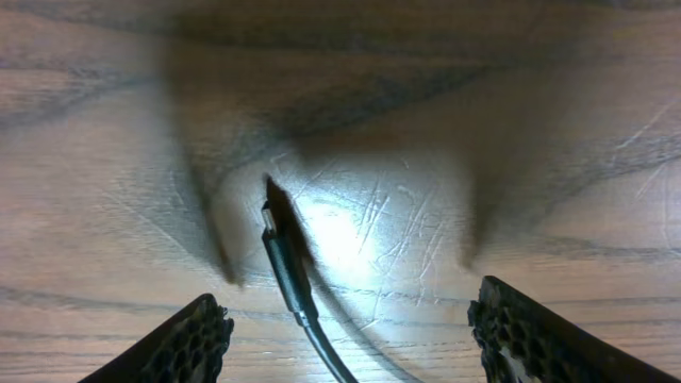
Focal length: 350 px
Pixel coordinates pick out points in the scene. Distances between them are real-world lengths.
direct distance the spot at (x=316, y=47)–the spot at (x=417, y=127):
3.0 centimeters.
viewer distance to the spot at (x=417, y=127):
8.3 centimeters.
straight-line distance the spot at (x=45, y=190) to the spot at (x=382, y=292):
9.8 centimeters.
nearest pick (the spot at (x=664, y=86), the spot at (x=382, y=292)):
The spot at (x=664, y=86).
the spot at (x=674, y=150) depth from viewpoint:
8.8 centimeters.
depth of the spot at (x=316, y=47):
7.4 centimeters.
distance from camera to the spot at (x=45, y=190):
8.8 centimeters.
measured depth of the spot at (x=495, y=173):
9.1 centimeters.
